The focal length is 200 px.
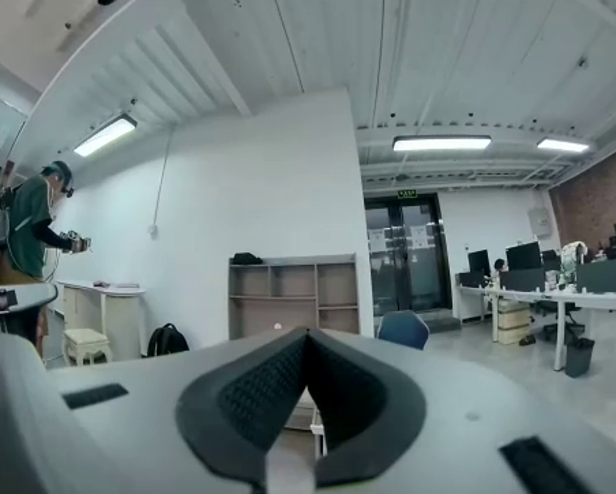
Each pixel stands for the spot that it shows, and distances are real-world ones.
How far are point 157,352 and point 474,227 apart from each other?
543.8 centimetres

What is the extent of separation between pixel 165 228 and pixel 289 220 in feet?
4.15

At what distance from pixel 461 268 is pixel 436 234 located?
2.891 feet

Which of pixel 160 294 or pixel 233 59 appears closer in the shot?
pixel 233 59

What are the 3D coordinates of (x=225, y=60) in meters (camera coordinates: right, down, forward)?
(-0.713, -1.566, 1.269)

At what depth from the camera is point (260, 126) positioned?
1711 millimetres

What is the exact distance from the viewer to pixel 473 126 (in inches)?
80.87

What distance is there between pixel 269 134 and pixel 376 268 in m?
3.39

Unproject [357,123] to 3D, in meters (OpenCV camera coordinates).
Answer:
(0.616, -1.502, 2.213)

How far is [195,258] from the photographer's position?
1.64m

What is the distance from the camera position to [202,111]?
1866 millimetres

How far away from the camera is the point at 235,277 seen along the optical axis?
1.49 metres

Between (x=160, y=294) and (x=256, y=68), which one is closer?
(x=256, y=68)

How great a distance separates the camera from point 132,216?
1.89 m

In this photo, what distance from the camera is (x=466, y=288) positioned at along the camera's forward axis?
324.5cm

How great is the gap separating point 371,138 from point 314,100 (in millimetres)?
969

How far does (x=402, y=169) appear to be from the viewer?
9.629 ft

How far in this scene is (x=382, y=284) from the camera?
409.6 cm

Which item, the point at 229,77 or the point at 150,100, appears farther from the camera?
the point at 150,100

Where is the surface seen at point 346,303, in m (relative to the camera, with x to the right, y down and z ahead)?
(0.265, 0.391, 1.390)

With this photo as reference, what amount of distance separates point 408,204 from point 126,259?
16.216ft
